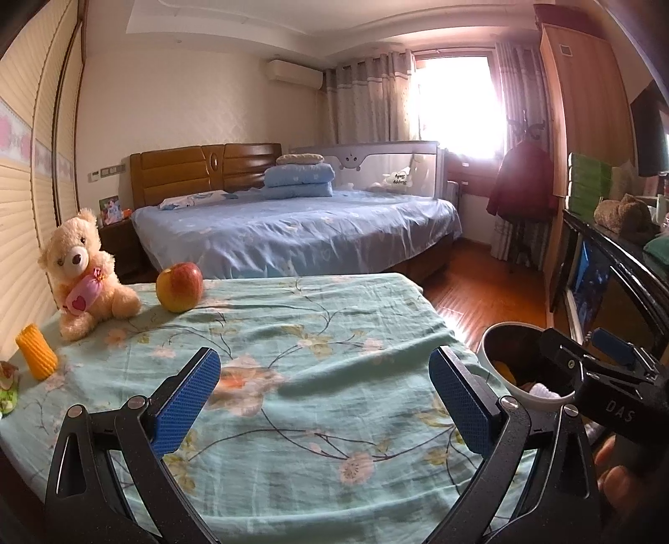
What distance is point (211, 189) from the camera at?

~237 cm.

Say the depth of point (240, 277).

~58 cm.

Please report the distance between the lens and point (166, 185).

~202 cm.

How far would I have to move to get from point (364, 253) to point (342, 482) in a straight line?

~81 cm.

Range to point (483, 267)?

~186 cm.

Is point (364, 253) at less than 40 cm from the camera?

No.

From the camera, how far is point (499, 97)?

~162 cm.

